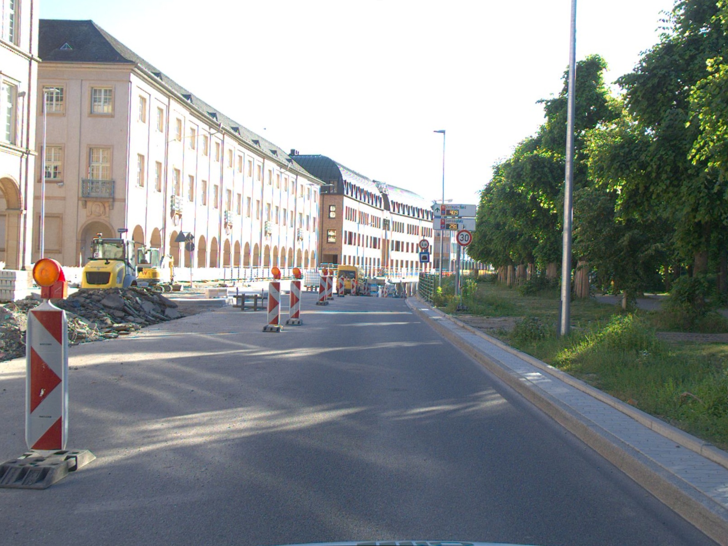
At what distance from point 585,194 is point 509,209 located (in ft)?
46.6

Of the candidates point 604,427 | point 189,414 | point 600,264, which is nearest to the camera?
point 604,427

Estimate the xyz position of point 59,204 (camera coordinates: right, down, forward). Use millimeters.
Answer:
(-19108, -4106, 46435)

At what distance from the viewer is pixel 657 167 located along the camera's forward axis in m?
20.4

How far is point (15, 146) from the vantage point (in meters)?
32.8

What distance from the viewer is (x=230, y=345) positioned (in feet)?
48.6

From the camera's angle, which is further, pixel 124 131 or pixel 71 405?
pixel 124 131

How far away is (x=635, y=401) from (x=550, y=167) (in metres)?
27.8

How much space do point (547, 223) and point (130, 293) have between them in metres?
27.4

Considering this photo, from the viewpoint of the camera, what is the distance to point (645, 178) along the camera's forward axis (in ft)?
69.5

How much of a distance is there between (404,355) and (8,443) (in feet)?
26.8

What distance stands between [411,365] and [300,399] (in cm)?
381

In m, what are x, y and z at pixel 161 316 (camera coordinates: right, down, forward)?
(-5.74, 1.19, 20.91)

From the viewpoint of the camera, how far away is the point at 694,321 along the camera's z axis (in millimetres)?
20783

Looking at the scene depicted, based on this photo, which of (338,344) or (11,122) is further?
(11,122)

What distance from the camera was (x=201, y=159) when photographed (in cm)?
6136

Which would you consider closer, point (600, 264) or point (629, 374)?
point (629, 374)

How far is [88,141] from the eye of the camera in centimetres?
4639

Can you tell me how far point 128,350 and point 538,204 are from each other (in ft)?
102

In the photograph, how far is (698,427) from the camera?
6.53m

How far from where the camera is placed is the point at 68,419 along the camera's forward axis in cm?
560

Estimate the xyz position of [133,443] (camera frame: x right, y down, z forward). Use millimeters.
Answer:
(-2021, 1429, 6505)

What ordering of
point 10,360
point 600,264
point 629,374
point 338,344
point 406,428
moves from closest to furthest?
point 406,428
point 629,374
point 10,360
point 338,344
point 600,264
